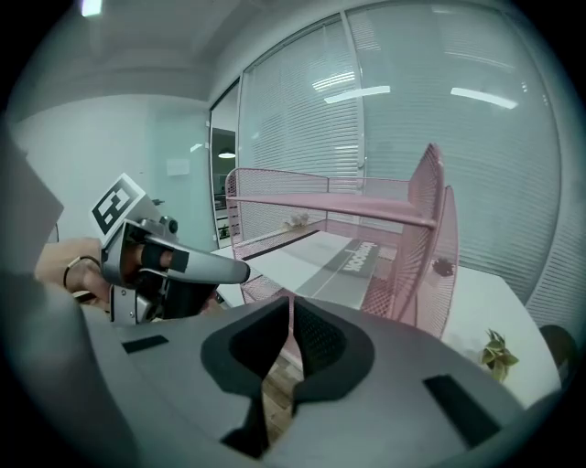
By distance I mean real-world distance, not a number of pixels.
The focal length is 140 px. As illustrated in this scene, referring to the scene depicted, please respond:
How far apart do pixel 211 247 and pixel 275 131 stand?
1796 mm

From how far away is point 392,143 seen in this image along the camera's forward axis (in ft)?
1.538

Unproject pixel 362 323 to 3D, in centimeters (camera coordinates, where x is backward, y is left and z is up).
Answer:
(-6.4, -3.8, -5.1)

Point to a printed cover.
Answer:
(345, 260)

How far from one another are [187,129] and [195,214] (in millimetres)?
1182

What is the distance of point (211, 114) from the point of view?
147.3 cm

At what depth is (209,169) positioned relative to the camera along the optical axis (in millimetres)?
1672

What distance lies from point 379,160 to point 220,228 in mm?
2286

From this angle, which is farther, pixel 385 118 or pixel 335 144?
pixel 335 144

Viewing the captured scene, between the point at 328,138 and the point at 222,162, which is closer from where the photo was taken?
the point at 328,138

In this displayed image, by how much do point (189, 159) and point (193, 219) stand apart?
817mm

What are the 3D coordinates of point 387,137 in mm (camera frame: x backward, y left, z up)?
(-472, -415, 418)

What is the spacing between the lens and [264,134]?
92.1 cm

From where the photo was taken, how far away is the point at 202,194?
66.10 inches

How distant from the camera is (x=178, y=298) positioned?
106 mm

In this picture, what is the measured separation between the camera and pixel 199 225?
1.714m

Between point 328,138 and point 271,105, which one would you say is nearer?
point 328,138

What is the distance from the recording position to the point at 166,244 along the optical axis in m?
0.097
